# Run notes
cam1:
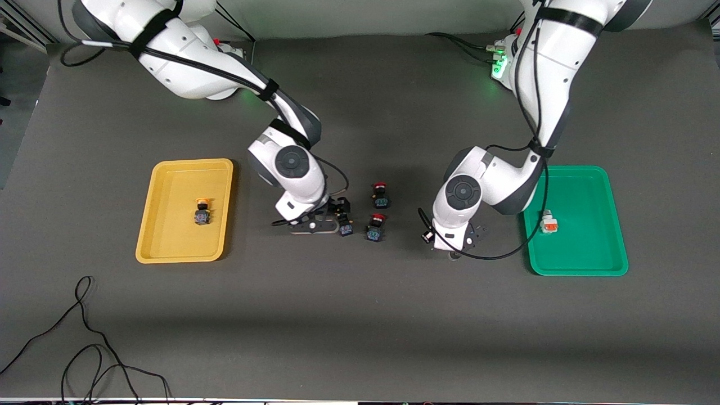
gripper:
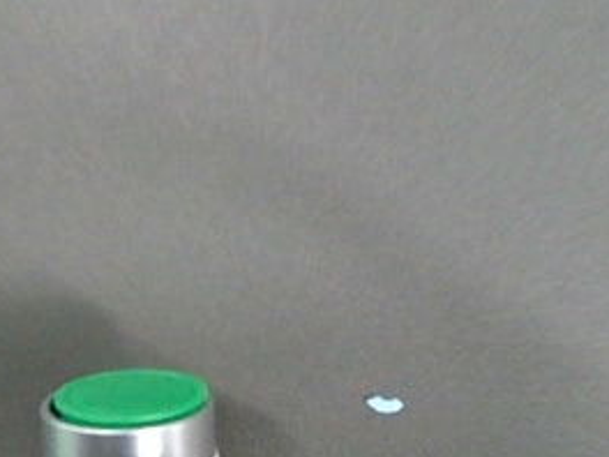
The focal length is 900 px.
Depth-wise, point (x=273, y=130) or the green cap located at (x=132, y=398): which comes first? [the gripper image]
The green cap located at (x=132, y=398)
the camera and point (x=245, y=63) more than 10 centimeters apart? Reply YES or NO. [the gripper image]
YES
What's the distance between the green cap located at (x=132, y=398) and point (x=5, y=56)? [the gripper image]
6.9 centimeters
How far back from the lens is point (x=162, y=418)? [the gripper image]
13.2 centimeters
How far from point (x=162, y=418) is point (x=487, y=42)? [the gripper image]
8.9 centimeters
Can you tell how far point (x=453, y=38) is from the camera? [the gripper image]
16.6 centimeters
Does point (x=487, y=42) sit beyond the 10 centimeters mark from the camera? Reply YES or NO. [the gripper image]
YES
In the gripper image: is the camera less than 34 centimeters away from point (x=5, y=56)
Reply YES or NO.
YES
